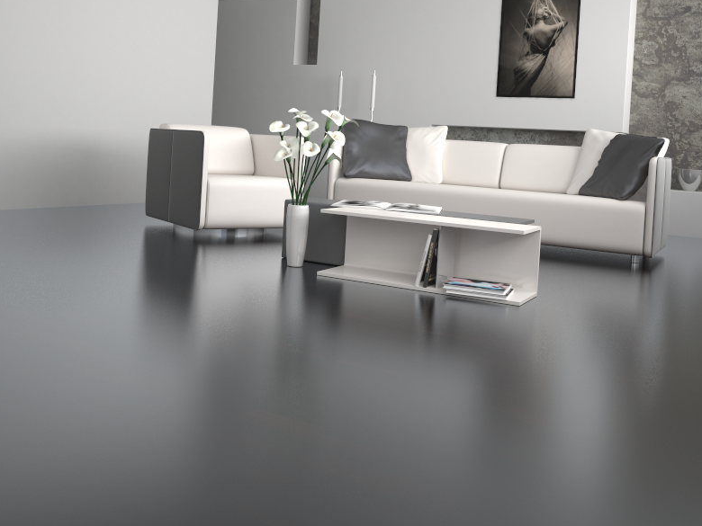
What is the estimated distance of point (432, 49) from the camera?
25.9 ft

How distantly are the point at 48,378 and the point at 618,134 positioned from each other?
172 inches

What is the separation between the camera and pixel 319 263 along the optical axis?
419 centimetres

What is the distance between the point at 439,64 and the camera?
7887 mm

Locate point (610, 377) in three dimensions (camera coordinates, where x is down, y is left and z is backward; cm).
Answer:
(33, -75, -242)

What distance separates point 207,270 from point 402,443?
2148 millimetres

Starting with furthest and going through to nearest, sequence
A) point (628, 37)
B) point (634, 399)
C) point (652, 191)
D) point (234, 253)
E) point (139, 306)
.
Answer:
point (628, 37) > point (652, 191) > point (234, 253) > point (139, 306) > point (634, 399)

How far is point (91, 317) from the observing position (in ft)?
8.80

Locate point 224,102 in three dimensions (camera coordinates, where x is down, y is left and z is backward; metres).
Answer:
(-1.91, 1.51, -9.25)

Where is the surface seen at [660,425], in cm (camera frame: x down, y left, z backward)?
(39, -74, -203)

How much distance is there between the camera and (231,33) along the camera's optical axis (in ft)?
29.9

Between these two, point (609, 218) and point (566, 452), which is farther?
point (609, 218)

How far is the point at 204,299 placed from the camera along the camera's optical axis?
3090 mm

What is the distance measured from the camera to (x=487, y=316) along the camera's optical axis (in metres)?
3.14

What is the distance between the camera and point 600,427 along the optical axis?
6.51ft

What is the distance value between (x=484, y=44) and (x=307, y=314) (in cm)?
543

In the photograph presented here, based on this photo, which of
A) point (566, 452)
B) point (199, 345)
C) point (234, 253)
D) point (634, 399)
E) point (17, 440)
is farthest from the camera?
point (234, 253)

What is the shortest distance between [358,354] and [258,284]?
111 cm

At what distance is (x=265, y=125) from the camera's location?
8990mm

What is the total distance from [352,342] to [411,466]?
3.15 feet

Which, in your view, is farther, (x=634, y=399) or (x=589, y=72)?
(x=589, y=72)

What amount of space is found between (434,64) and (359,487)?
22.5 feet
